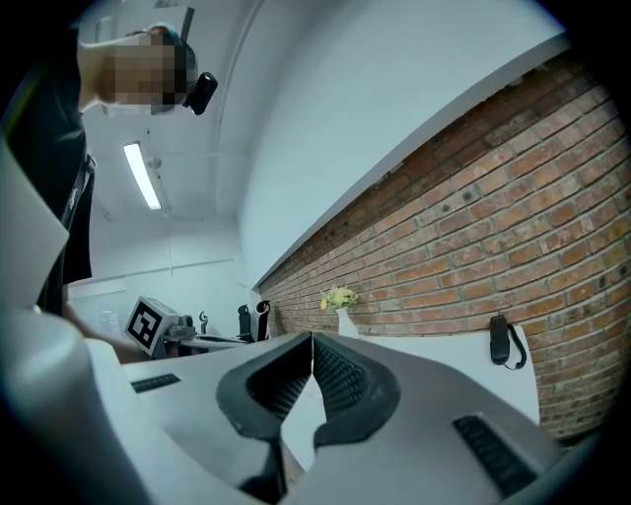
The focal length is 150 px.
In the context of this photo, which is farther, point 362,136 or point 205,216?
point 205,216

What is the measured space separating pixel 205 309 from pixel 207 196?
188.8 centimetres

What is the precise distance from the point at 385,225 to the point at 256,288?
2503mm

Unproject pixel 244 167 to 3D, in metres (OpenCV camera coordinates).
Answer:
(-1.050, -1.274, 1.857)

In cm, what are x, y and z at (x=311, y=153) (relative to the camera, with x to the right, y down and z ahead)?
(-2.8, -54.4, 70.7)

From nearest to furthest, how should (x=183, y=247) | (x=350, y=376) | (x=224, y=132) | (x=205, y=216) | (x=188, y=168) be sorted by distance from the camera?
1. (x=350, y=376)
2. (x=224, y=132)
3. (x=188, y=168)
4. (x=183, y=247)
5. (x=205, y=216)

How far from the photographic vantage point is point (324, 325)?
103.4 cm

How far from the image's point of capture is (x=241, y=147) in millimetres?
1549

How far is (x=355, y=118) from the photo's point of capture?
1.505 feet

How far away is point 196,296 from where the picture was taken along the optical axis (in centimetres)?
205.1

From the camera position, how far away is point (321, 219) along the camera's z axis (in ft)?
2.497

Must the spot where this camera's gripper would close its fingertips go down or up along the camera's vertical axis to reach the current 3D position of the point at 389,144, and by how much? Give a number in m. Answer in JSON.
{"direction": "up", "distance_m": 0.409}

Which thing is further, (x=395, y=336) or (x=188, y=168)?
(x=188, y=168)

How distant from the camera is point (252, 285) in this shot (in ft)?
7.347

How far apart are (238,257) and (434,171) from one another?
294.6 centimetres

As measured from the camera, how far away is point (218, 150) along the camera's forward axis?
145.7cm

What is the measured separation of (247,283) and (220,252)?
789 millimetres

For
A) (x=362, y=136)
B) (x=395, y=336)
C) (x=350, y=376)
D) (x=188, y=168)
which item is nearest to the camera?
(x=350, y=376)

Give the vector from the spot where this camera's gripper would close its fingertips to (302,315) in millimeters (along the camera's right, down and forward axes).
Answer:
(-122, 500, 1197)

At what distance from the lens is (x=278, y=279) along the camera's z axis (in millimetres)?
1674

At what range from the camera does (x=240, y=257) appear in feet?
8.691

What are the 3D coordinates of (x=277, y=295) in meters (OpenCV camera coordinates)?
(-0.478, 0.502, 1.770)

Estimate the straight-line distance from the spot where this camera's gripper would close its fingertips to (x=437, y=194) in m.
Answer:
0.575

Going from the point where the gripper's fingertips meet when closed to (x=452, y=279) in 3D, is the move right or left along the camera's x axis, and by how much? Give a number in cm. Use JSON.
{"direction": "right", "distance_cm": 46.7}

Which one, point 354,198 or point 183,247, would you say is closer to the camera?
point 354,198

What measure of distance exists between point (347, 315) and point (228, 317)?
92.93 inches

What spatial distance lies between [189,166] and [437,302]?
2734mm
